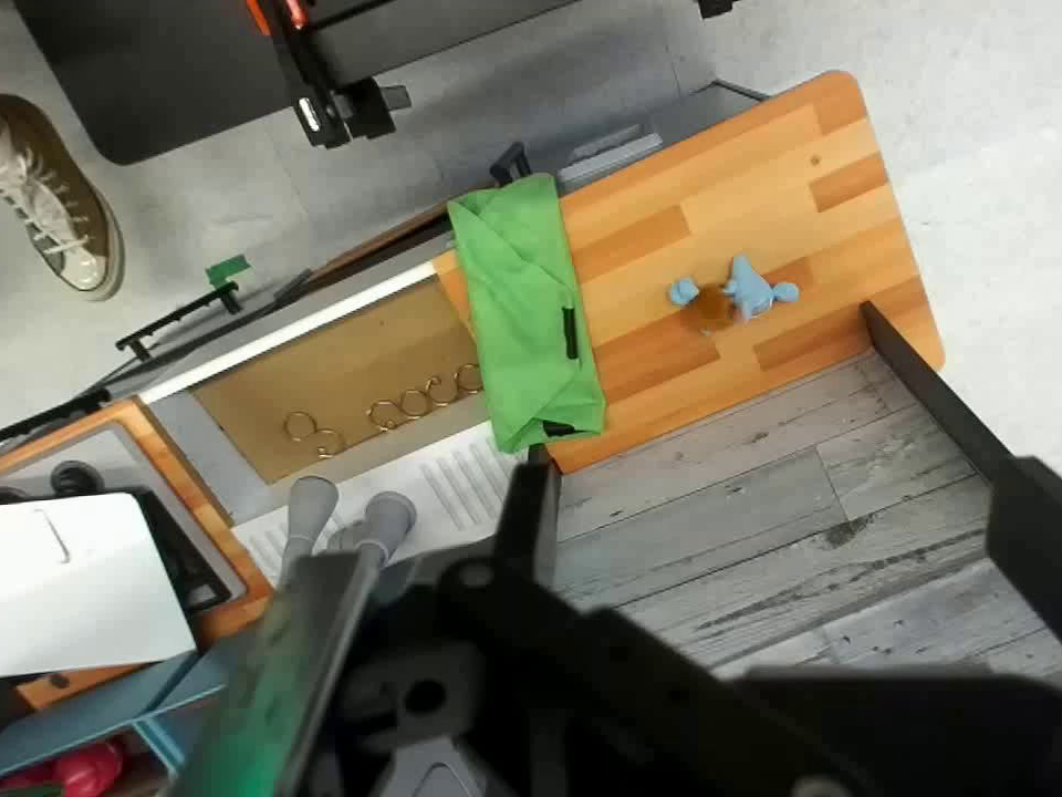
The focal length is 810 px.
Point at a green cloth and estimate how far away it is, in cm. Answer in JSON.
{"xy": [522, 309], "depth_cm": 72.3}
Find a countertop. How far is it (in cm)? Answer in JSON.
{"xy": [756, 211], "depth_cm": 70.5}
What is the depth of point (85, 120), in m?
0.566
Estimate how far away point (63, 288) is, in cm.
134.4
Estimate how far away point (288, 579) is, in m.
0.110
